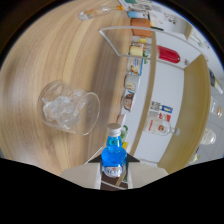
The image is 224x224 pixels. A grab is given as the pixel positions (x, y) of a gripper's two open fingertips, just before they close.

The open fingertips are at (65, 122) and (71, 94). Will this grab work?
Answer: No

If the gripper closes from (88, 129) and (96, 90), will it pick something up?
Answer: No

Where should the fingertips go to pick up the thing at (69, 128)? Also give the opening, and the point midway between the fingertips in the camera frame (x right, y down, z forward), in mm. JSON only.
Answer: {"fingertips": [[62, 136], [79, 82]], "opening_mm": 86, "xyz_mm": [-62, -5, 118]}

